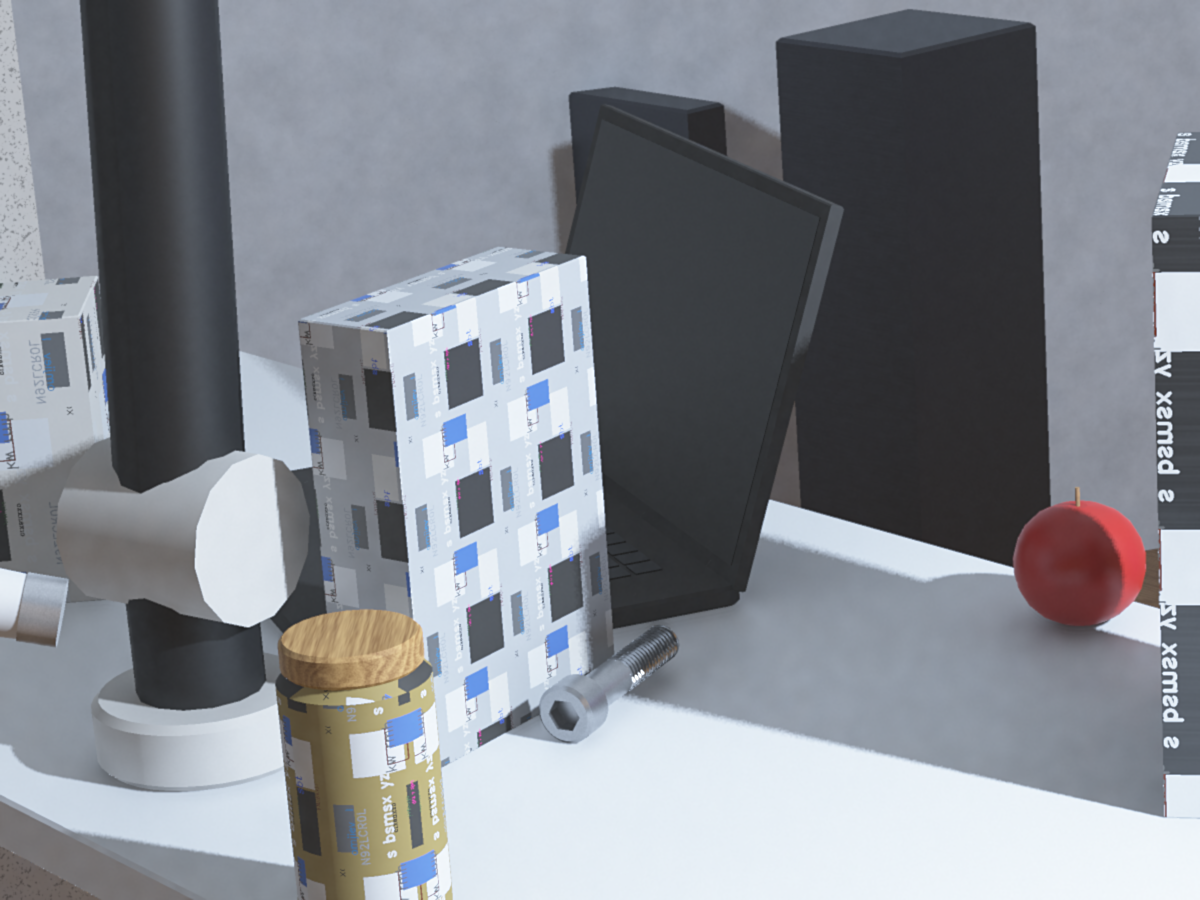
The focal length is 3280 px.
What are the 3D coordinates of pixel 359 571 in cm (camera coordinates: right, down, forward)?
(-11.8, 5.9, 160.5)

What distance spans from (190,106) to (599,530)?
12.54 inches

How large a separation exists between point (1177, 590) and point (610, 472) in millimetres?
582

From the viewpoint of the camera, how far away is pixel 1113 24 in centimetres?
425.9

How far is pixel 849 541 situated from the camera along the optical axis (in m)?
1.912

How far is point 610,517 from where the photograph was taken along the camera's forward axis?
194.8 centimetres

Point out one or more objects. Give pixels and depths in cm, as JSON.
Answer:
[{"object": "jar", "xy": [362, 759], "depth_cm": 140.4}]

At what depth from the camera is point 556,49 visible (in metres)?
4.062

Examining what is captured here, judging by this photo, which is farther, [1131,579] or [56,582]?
[1131,579]

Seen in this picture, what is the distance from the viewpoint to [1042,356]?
11.040 feet

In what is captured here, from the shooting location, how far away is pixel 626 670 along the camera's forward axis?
1677 mm

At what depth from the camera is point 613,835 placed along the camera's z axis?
60.27 inches

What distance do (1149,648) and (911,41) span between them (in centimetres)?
158.2

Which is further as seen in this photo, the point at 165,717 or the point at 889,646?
the point at 889,646

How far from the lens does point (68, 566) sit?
163.1 centimetres

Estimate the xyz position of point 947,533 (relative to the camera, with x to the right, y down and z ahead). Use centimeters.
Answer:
(35.2, 8.4, 332.0)

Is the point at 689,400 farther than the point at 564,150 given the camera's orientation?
No

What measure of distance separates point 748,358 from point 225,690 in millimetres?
383
